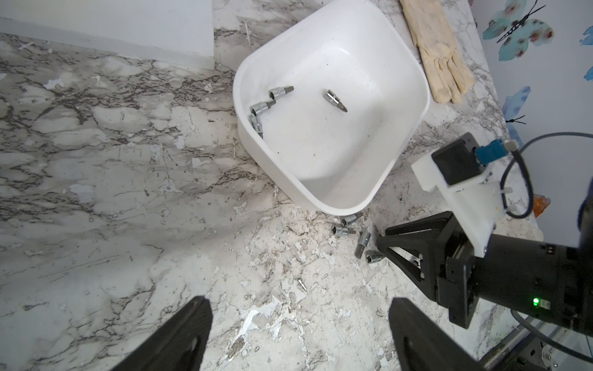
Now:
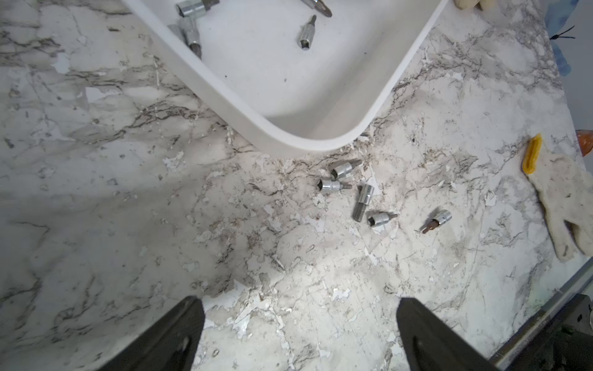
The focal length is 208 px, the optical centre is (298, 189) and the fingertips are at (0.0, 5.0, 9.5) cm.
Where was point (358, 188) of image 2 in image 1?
[360, 233]
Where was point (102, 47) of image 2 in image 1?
[203, 132]
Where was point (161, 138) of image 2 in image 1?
[233, 192]
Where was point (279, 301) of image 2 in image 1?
[301, 314]
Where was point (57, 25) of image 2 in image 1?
[180, 118]
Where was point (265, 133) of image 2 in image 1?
[302, 194]
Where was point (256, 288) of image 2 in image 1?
[286, 303]
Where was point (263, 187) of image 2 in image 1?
[295, 229]
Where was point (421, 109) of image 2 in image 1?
[407, 176]
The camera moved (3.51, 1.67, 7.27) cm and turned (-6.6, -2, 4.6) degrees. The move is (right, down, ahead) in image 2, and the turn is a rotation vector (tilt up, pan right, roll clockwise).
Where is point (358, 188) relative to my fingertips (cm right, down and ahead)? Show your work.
In image 1: (360, 233)
Lens distortion: small, but non-square pixels can throw off triangulation
Depth: about 19.8 cm
Right of the camera = (x - centre x) * depth / focal length = (358 - 298) * 19.8 / 208 = 5.7 cm
Down from the camera = (y - centre y) * depth / focal length = (188 - 189) * 19.8 / 208 = -0.1 cm
From the fingertips = (right, down, depth) - fingertips = (5.7, -0.1, 19.8) - (0.0, 5.0, 9.5) = (5.7, -5.1, 10.3) cm
Between the fingers? no
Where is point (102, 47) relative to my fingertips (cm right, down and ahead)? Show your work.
In image 1: (203, 132)
Lens distortion: small
Corrected for the turn = (203, 132) rotated by (6.6, 2, -4.6) degrees = (203, 114)
Parallax in x = 203 - 102 = 101 px
Pixels from centre = 203 - 298 = -95 px
Depth = (focal length * move right - pixels from centre * move ahead) / parallax = (208 * 3.51 - (-95) * 7.27) / 101 = (730.08 - (-690.65)) / 101 = 1420.73 / 101 = 14.1 cm
Right of the camera: about -13.4 cm
Down from the camera: about -9.0 cm
From the fingertips = (right, down, depth) - fingertips = (-13.4, -9.0, 14.1) - (0.0, 5.0, 9.5) = (-13.4, -14.0, 4.6) cm
Between the fingers? no
